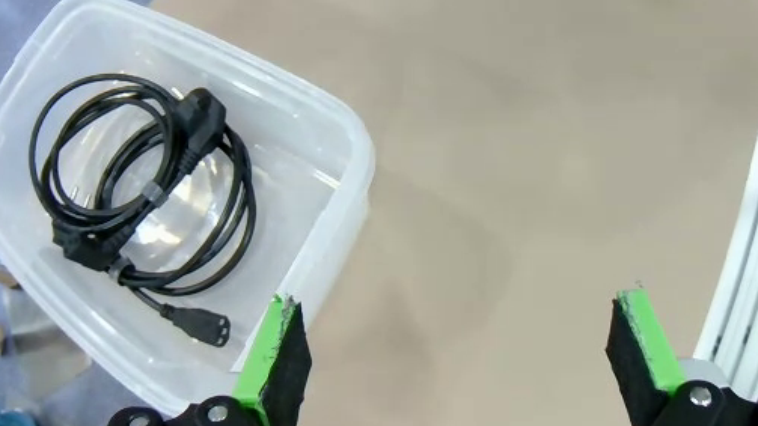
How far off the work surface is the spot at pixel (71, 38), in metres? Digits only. 0.089
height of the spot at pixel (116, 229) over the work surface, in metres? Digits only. 0.051
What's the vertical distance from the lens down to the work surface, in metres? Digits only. 0.389
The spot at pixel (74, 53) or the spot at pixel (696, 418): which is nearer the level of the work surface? spot at pixel (74, 53)
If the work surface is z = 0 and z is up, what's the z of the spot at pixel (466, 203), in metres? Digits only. 0.000
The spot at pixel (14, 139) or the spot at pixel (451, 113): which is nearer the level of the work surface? spot at pixel (451, 113)
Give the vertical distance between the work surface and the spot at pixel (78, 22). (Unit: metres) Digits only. 0.096
